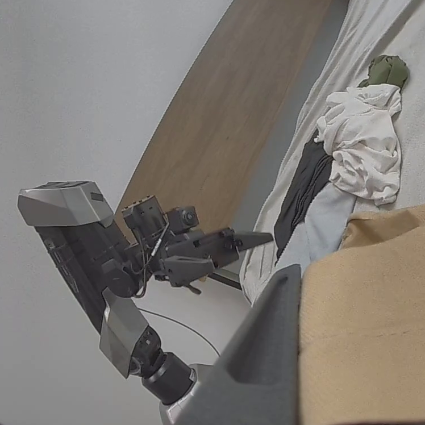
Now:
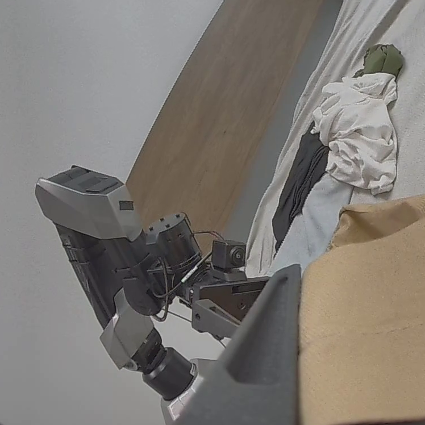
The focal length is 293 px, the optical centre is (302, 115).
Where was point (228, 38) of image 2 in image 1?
[233, 45]
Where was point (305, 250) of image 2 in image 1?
[307, 257]
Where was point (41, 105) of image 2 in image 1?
[44, 107]
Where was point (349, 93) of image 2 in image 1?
[354, 103]
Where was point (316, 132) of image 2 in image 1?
[319, 141]
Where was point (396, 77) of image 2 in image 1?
[401, 89]
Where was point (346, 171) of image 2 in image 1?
[350, 181]
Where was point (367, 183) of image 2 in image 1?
[370, 193]
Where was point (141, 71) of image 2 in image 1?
[145, 75]
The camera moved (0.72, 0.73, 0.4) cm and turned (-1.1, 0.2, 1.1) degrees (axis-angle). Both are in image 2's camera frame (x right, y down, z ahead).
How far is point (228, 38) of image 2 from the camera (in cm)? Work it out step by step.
Same point in image 1: (233, 45)
Lens distortion: small
With the camera's turn undone = (233, 45) rotated by (1.1, -0.2, -1.1) degrees = (230, 40)
Disparity in x = 230 - 228 = 2 px, too small to triangulate
Depth ≈ 116.6 cm
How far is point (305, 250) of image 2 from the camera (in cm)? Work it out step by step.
Same point in image 1: (307, 257)
Lens distortion: too large to triangulate
Depth ≈ 52.2 cm
